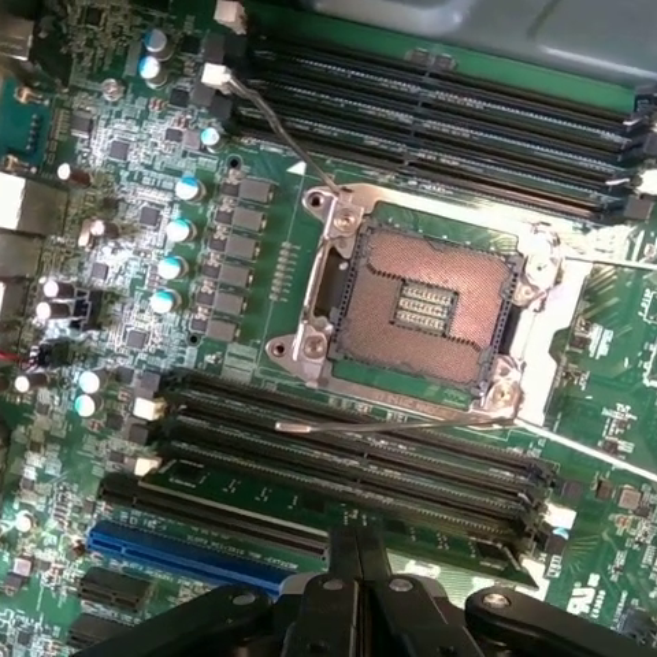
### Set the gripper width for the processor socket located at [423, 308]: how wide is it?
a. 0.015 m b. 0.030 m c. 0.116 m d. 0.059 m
d. 0.059 m

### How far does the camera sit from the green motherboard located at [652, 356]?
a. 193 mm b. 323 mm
a. 193 mm

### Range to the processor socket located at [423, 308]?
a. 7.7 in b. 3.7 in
a. 7.7 in

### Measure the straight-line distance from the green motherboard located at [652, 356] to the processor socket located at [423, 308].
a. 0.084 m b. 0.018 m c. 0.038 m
a. 0.084 m

